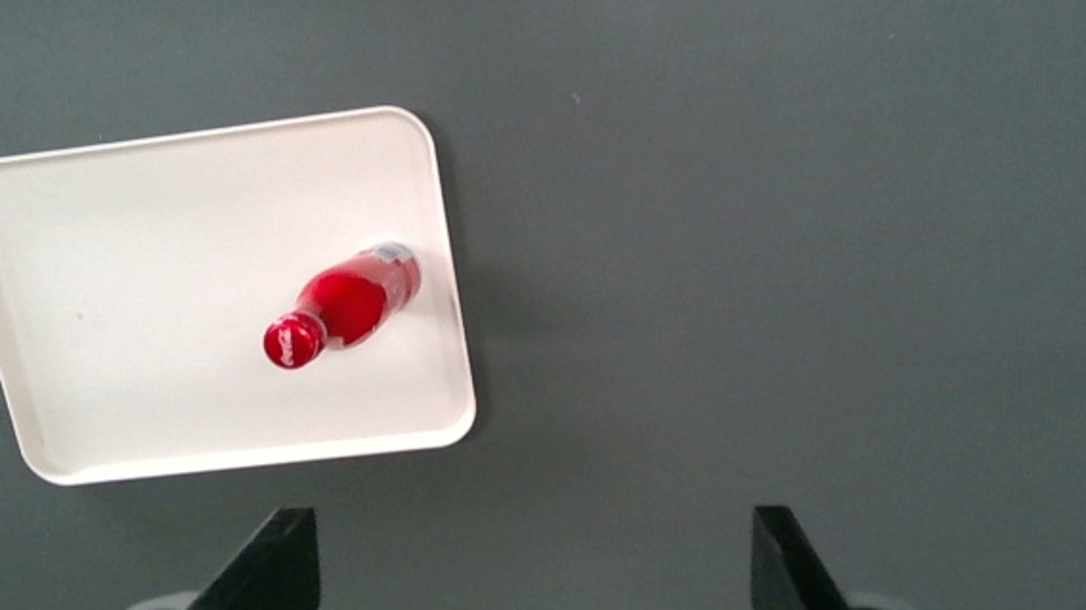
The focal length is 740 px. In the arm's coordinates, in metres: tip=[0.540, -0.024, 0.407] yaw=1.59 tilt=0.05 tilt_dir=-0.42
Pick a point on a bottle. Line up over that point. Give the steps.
Bottle: at (348, 299)
Where the gripper would land: (573, 244)
Error right in the picture ~ -0.132 m
Error up in the picture ~ -0.013 m
Picture right, in the arm's axes = (cos(yaw), sin(yaw)) = (cos(1.59), sin(1.59)) = (-0.019, 1.000)
Picture up, in the arm's axes = (-sin(yaw), cos(yaw)) = (-1.000, -0.019)
Move = error right * picture right + error up * picture up = -0.132 * (-0.019, 1.000) + (-0.013) * (-1.000, -0.019) = (0.016, -0.132) m
Target = tip + move = (0.540, -0.024) + (0.016, -0.132) = (0.556, -0.156) m
Length of the move = sqrt(0.016**2 + (-0.132)**2) = 0.133 m
Lined up to begin with (within 0.02 m)? 0.133 >= 0.02, so no
